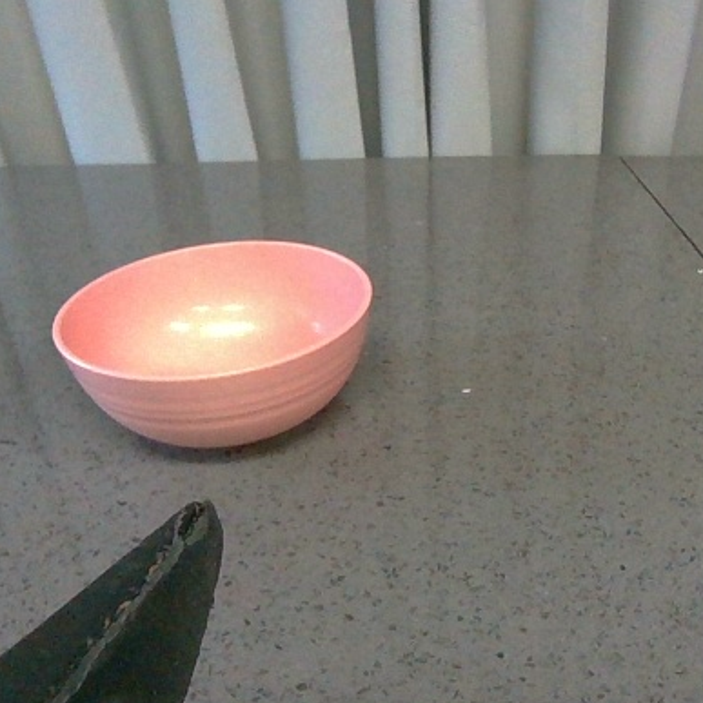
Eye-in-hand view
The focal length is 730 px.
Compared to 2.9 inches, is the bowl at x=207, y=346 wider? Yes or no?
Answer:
Yes
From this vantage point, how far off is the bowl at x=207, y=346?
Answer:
37.6 centimeters
